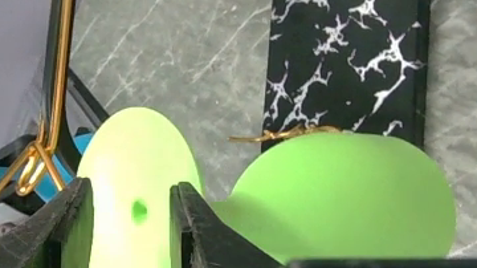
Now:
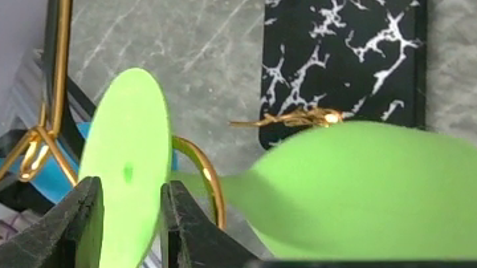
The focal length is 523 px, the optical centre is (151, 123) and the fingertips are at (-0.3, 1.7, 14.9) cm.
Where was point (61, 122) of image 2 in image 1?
[58, 139]
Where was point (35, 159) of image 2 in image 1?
[32, 174]
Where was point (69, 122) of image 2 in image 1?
[67, 139]
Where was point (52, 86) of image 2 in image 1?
[51, 104]
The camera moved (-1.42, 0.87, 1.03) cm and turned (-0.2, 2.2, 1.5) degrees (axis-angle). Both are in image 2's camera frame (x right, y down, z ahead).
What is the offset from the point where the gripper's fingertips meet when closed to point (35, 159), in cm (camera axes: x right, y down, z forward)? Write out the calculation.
Match in image 1: (32, 174)
Lens distortion: small
Without the rotation = (32, 174) rotated by (0.2, -2.2, -1.5) degrees = (12, 176)
Parallax in x = 12 - 35 = -23 px
Pixels from centre = 12 - 151 = -139 px
Depth = (focal length * move right - pixels from centre * move ahead) / parallax = (523 * (-1.42) - (-139) * 1.03) / (-23) = (-742.66 - (-143.17)) / (-23) = -599.49 / (-23) = 26.1 cm
Right of the camera = (x - centre x) * depth / focal length = (35 - 151) * 26.1 / 523 = -5.8 cm
Down from the camera = (y - centre y) * depth / focal length = (159 - 123) * 26.1 / 523 = 1.8 cm
Offset = (right, down, depth) - fingertips = (-5.8, 1.8, 26.1) - (-0.3, 1.7, 14.9) = (-5.5, 0.1, 11.2) cm
Between the fingers? no
